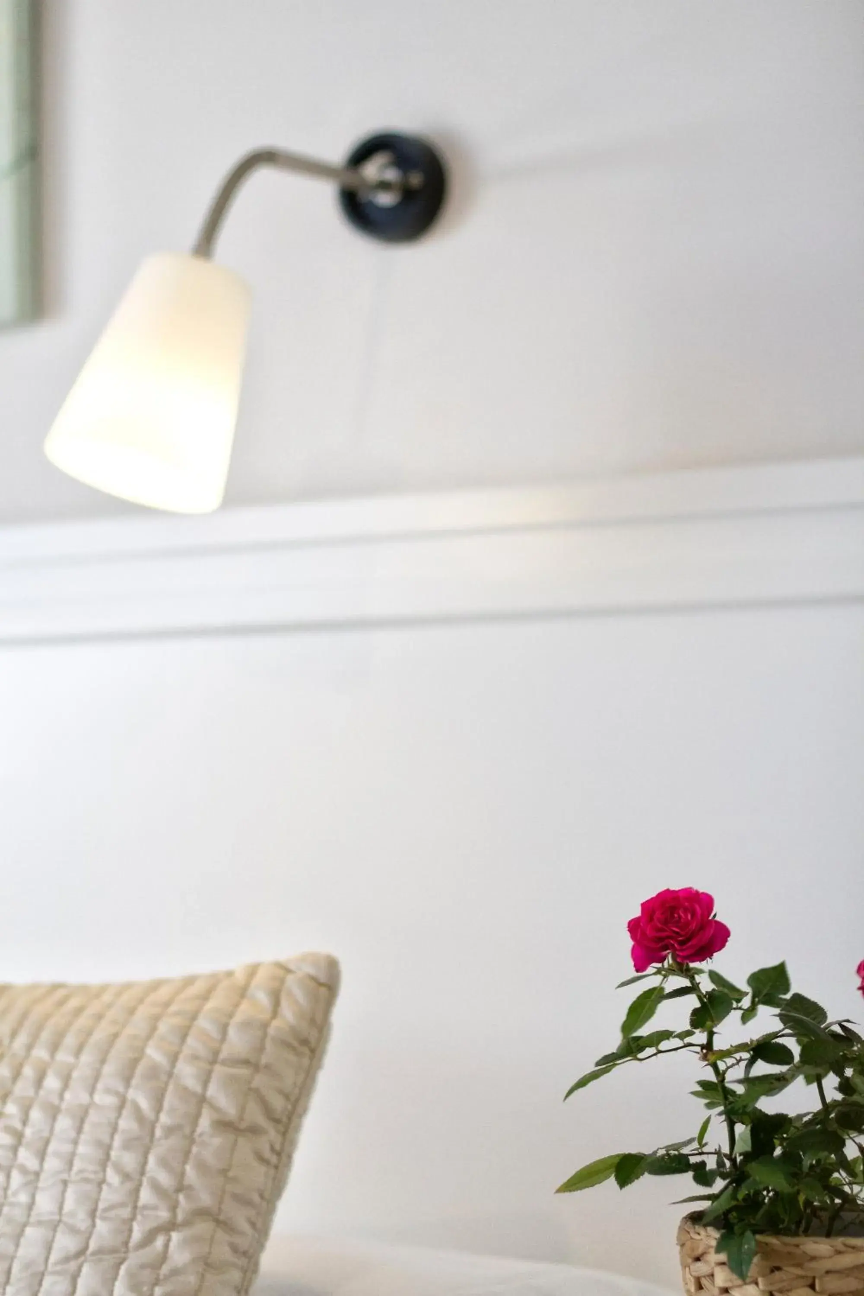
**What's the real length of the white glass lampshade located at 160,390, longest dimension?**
15.0 cm.

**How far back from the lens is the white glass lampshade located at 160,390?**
113.6 cm.

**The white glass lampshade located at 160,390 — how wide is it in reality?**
9.4 cm.

